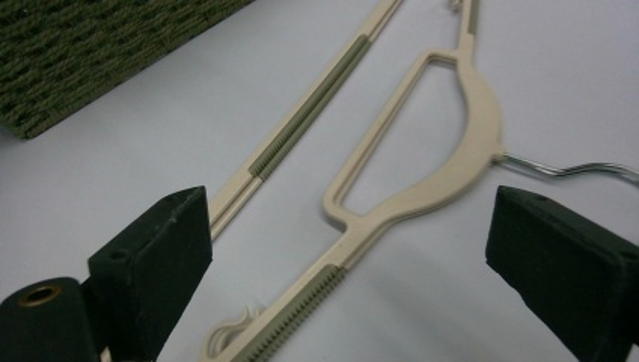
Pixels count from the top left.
camera distance: the surface at (323, 115) less than the surface at (152, 35)? Return a boolean.
true
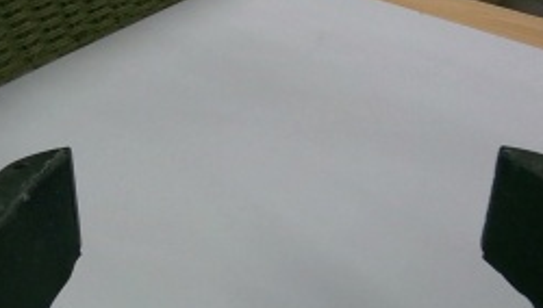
camera distance: the surface at (231, 90) less than the surface at (504, 289)? Return a boolean.
false
